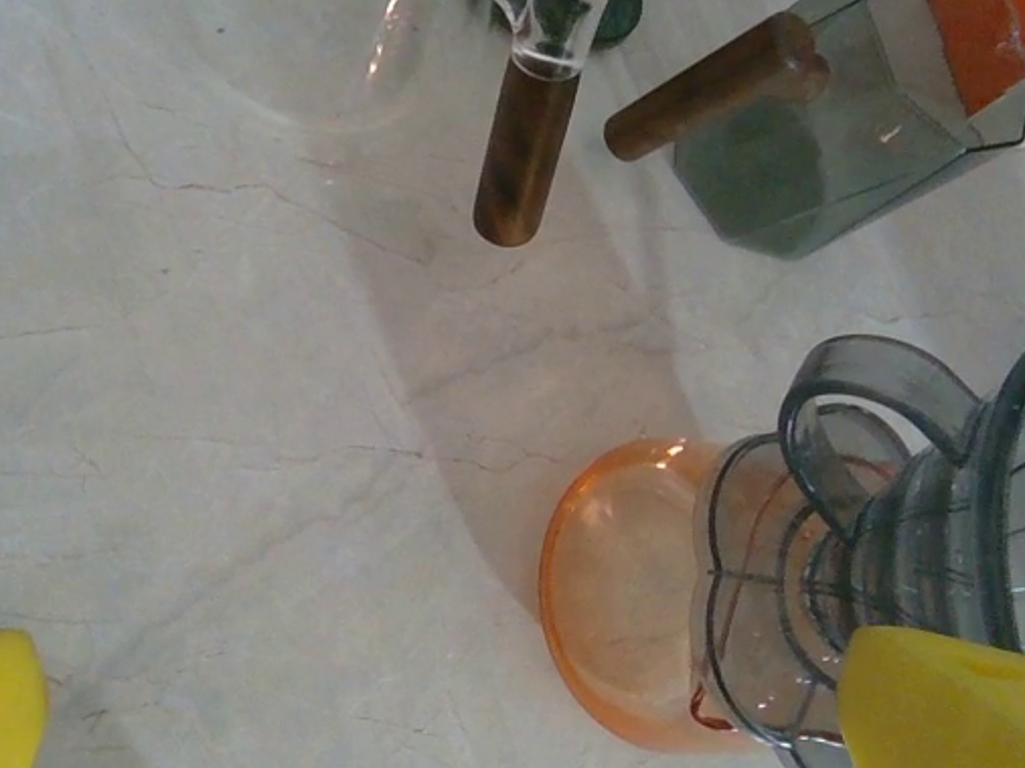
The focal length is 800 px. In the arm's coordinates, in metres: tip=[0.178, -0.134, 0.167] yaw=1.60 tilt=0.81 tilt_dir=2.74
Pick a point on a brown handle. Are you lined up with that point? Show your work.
Brown handle: at (772, 59)
Where the gripper would land if lowered straight down: (225, 622)
Offset right in the image: about 0.137 m
Offset up in the image: about 0.162 m
Image right, in the arm's axes = (cos(yaw), sin(yaw)) = (cos(1.60), sin(1.60)) = (-0.029, 1.000)
Image up, in the arm's axes = (-sin(yaw), cos(yaw)) = (-1.000, -0.029)
Move = offset right * image right + offset up * image up = 0.137 * (-0.029, 1.000) + 0.162 * (-1.000, -0.029) = (-0.166, 0.132) m
Target = tip + move = (0.178, -0.134) + (-0.166, 0.132) = (0.012, -0.002) m
Length of the move = sqrt((-0.166)^2 + 0.132^2) = 0.212 m
Lined up (within 0.02 m)? 0.212 >= 0.02, so no
